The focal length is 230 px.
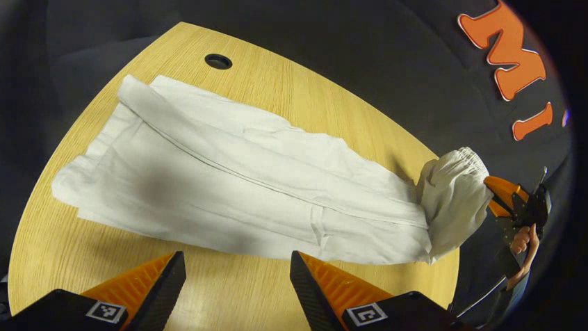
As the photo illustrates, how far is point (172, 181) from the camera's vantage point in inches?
7.37

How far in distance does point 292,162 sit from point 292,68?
0.841 ft

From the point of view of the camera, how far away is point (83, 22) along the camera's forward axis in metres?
0.163

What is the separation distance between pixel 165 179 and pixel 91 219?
0.282ft

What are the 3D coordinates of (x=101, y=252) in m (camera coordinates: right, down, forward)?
(-0.157, 0.088, 0.122)

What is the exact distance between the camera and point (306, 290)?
0.353 feet

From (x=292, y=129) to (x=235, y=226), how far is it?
0.171 m

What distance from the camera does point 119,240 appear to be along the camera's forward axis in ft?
0.450

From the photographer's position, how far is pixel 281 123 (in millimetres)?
303

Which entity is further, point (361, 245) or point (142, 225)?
point (361, 245)

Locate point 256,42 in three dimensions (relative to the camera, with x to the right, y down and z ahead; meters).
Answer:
(-0.060, -0.281, 0.379)

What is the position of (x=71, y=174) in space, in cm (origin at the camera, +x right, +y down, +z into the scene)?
(-19.2, 0.9, 12.2)

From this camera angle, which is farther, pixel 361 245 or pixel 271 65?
pixel 271 65

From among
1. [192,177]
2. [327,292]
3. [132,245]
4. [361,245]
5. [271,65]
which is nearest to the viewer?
[327,292]

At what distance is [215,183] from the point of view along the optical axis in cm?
21.2

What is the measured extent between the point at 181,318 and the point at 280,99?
0.358 m

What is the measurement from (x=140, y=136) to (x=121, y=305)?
0.186m

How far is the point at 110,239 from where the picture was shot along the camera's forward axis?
132 millimetres

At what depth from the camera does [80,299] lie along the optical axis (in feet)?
0.138

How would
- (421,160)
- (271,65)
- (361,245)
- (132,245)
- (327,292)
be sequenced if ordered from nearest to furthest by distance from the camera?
(327,292) < (132,245) < (361,245) < (271,65) < (421,160)

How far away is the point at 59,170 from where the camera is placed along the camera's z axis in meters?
0.116

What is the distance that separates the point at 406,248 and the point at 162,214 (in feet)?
1.273

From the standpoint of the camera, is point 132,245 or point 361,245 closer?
point 132,245
